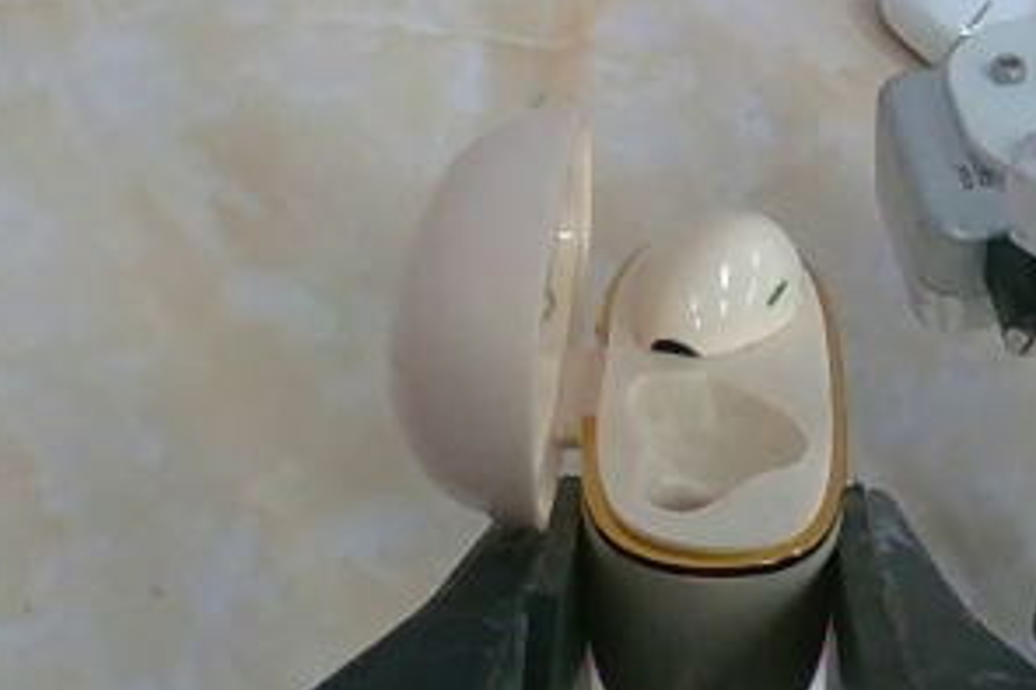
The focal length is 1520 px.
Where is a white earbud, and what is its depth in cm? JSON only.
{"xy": [715, 295], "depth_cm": 13.4}
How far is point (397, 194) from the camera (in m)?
0.364
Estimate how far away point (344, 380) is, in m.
0.334
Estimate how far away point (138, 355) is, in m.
0.315
